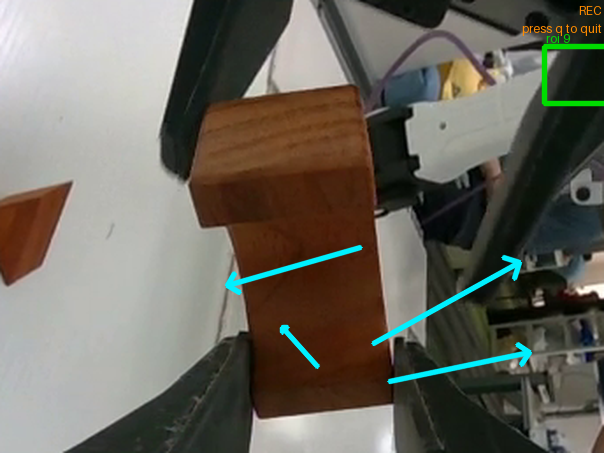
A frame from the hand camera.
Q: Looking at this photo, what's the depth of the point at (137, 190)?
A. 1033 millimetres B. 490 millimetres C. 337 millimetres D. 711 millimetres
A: B.
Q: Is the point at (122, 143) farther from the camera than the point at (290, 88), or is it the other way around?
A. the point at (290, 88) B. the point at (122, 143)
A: A.
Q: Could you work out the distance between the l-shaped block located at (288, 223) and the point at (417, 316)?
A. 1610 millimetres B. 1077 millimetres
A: B.
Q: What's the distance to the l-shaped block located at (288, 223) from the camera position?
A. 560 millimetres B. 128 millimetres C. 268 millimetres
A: B.
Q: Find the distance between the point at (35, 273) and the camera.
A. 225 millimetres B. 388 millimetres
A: B.
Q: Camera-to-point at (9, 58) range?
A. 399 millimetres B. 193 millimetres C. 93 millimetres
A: A.
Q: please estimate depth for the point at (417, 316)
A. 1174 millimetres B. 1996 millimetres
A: A.
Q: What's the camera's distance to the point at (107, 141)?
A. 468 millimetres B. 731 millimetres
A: A.
